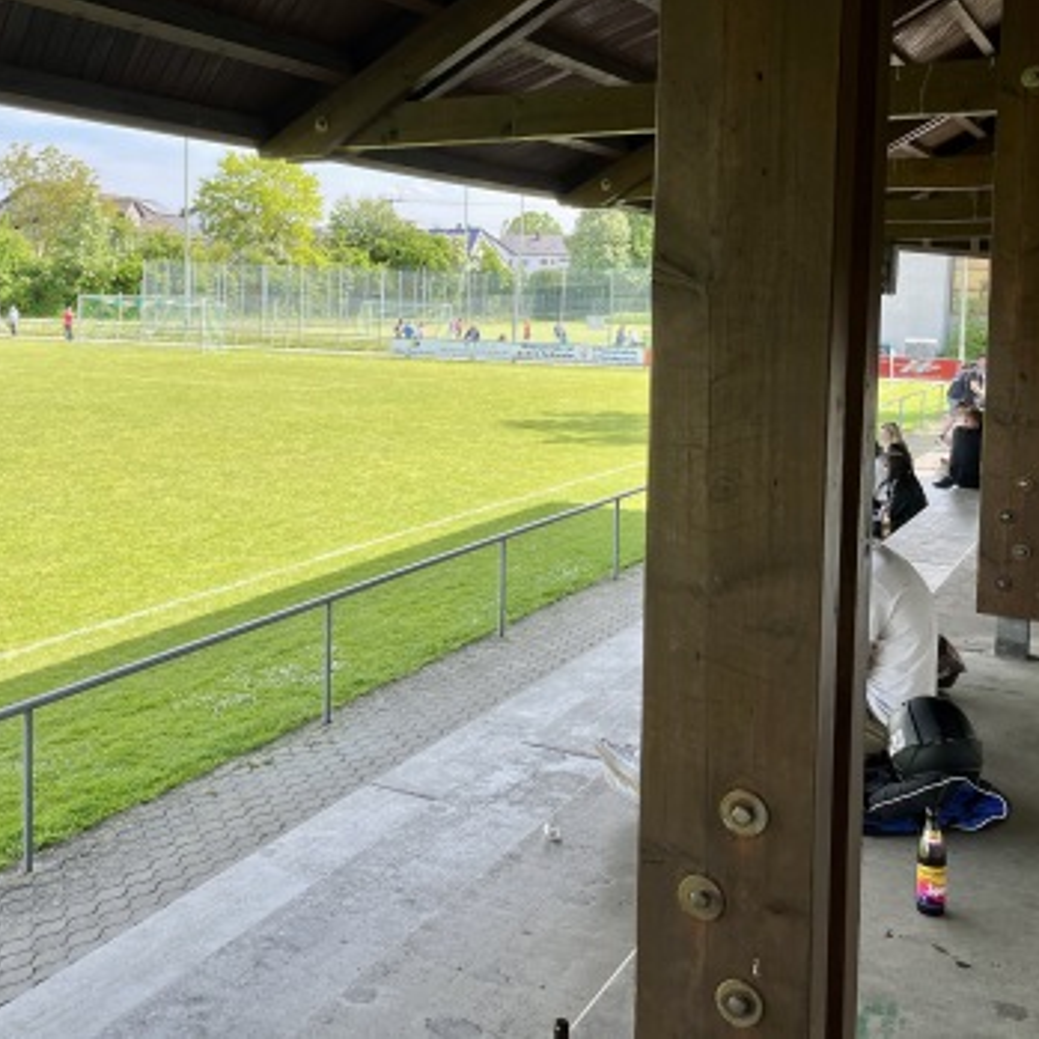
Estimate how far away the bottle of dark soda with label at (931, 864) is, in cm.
427.0
